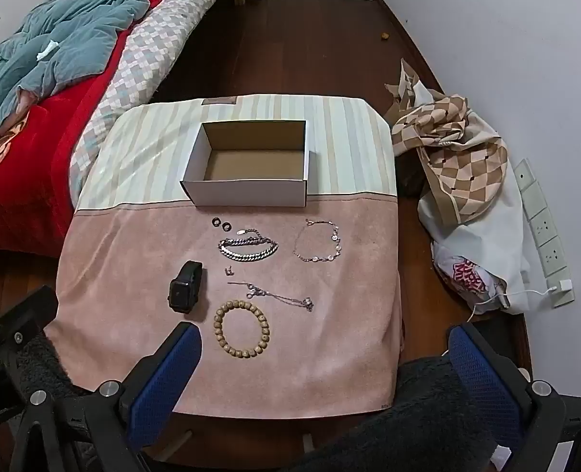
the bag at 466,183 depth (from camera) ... 729 mm.
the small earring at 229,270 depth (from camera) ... 408 mm.
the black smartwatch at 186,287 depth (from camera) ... 353 mm.
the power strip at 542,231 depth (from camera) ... 600 mm.
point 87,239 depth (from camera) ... 438 mm.
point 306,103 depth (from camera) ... 550 mm.
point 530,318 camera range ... 644 mm.
